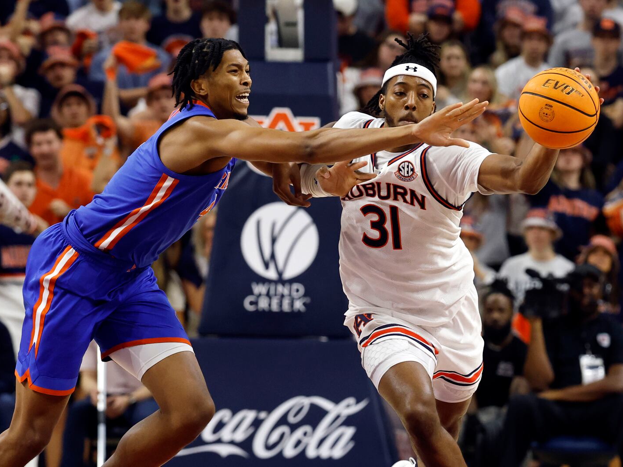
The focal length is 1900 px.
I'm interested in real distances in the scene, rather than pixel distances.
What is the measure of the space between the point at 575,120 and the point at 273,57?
4997 millimetres

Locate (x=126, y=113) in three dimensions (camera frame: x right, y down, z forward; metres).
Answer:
(-1.81, -1.18, 18.59)

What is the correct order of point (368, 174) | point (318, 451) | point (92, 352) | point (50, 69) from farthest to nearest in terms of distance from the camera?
point (50, 69)
point (92, 352)
point (318, 451)
point (368, 174)

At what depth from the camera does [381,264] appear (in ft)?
30.1

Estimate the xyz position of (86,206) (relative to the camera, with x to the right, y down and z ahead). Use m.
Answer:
(-1.02, -0.12, 8.61)

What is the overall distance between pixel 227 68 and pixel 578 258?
7.98m

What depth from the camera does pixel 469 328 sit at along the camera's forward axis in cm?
944

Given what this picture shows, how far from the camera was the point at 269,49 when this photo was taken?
1272 cm

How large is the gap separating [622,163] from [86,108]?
4905mm

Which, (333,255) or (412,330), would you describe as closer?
(412,330)

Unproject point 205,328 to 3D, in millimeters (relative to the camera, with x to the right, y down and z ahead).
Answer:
(-674, 605, 12063)

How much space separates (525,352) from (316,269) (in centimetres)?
256

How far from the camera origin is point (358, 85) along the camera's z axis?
709 inches

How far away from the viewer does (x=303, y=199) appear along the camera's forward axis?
9.10 metres

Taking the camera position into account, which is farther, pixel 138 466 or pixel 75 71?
pixel 75 71

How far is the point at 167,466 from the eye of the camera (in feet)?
37.8

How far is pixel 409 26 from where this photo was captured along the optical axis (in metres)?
20.0

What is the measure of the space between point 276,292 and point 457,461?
3.87 metres

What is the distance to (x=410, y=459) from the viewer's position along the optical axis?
31.9 ft

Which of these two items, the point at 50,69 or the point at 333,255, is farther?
the point at 50,69

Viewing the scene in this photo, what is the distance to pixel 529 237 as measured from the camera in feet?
51.0

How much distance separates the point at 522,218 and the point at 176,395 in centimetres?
868

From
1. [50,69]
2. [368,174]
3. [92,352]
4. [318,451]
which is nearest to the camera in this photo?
[368,174]
